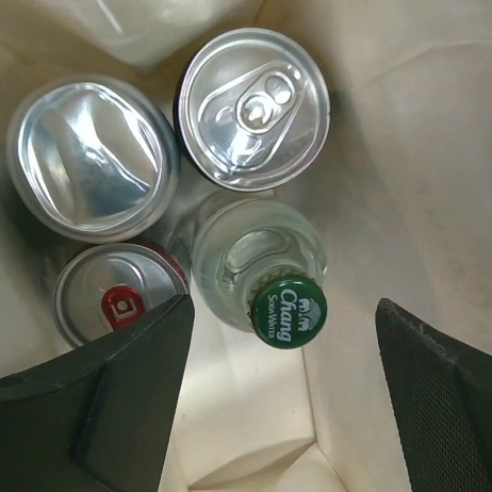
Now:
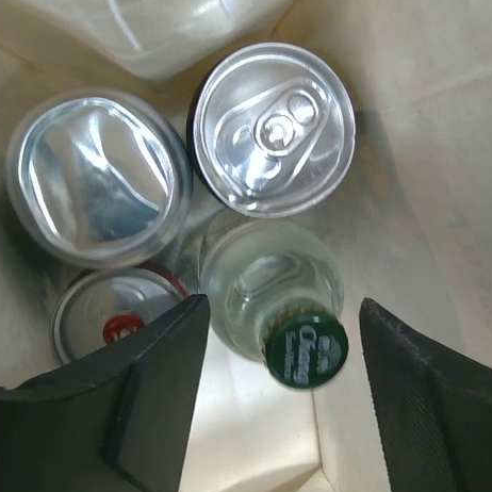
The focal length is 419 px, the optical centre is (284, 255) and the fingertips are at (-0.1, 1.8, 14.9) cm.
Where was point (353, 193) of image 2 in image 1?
[333, 172]
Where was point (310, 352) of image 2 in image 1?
[292, 313]
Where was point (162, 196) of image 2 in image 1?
[152, 174]
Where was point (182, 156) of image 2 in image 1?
[170, 136]
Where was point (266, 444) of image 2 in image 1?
[262, 419]
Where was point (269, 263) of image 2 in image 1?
[257, 240]
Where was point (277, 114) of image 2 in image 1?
[256, 95]
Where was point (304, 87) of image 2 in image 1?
[280, 69]
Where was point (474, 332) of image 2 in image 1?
[445, 295]
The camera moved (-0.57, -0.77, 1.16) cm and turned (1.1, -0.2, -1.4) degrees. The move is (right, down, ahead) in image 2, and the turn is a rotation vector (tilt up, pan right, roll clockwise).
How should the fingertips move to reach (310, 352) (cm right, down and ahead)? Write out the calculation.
Same point in image 1: (292, 313)
Lens distortion: small
Without the rotation = (292, 313) rotated by (-1.1, 0.2, 1.4) degrees = (292, 321)
Shift in y = 321 - 352 = -31 px
Pixels from centre = 321 - 255 = 66 px
Depth = (focal length * move down - pixels from centre * move ahead) / shift = (419 * (-0.77) - 66 * 1.16) / (-31) = (-322.63 - 76.56) / (-31) = -399.19 / (-31) = 12.9 cm
Right of the camera = (x - centre x) * depth / focal length = (310 - 284) * 12.9 / 419 = 0.8 cm
Down from the camera = (y - centre y) * depth / focal length = (352 - 255) * 12.9 / 419 = 3.0 cm
Offset = (right, down, depth) - fingertips = (0.8, 3.0, 12.9) - (-0.1, 1.8, 14.9) = (0.9, 1.2, -2.0) cm
Would closing now pinch that exact spot? yes
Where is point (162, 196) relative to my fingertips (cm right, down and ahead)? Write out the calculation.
Same point in image 1: (152, 174)
Lens distortion: small
Without the rotation = (152, 174) rotated by (-1.1, 0.2, 1.4) degrees = (156, 179)
Shift in y = 179 - 196 = -17 px
Pixels from centre = 179 - 255 = -76 px
Depth = (focal length * move down - pixels from centre * move ahead) / shift = (419 * (-0.77) - (-76) * 1.16) / (-17) = (-322.63 - (-88.16)) / (-17) = -234.47 / (-17) = 13.8 cm
Right of the camera = (x - centre x) * depth / focal length = (162 - 284) * 13.8 / 419 = -4.0 cm
Down from the camera = (y - centre y) * depth / focal length = (196 - 255) * 13.8 / 419 = -1.9 cm
Offset = (right, down, depth) - fingertips = (-4.0, -1.9, 13.8) - (-0.1, 1.8, 14.9) = (-3.9, -3.7, -1.1) cm
Would closing now pinch that exact spot? no
